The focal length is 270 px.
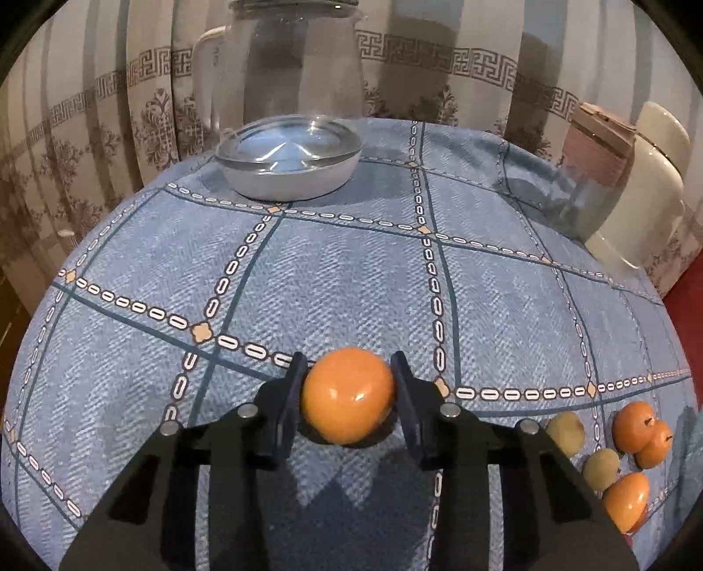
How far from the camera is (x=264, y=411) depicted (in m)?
0.08

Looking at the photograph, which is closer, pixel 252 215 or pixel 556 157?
pixel 252 215

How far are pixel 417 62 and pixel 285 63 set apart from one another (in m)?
0.22

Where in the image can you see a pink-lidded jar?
[592, 167]

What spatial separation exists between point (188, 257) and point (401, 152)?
0.895 ft

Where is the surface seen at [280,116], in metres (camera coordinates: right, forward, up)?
(-0.073, 0.241, 0.186)

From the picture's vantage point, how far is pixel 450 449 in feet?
0.20

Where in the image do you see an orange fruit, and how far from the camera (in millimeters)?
(346, 395), 95 millimeters

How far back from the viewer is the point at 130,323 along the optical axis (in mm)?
117

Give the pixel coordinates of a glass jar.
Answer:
(289, 66)

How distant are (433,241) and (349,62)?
298mm

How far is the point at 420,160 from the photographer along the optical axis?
30.0 centimetres

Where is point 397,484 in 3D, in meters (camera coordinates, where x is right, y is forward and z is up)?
(0.022, 0.095, -0.086)

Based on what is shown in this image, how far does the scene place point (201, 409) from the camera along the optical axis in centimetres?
10.3

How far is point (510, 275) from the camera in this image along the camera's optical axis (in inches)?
7.24

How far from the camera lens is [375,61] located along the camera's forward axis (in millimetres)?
295

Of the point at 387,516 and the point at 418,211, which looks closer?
the point at 387,516

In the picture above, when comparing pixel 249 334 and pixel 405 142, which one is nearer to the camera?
pixel 249 334

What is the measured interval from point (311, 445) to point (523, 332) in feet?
0.48

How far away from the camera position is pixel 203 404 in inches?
4.10
